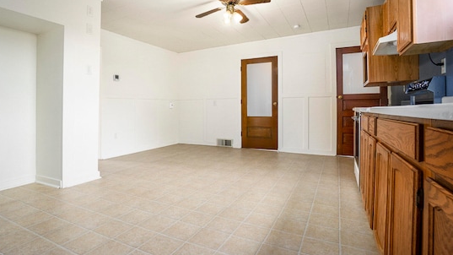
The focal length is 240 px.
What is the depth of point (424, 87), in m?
2.023
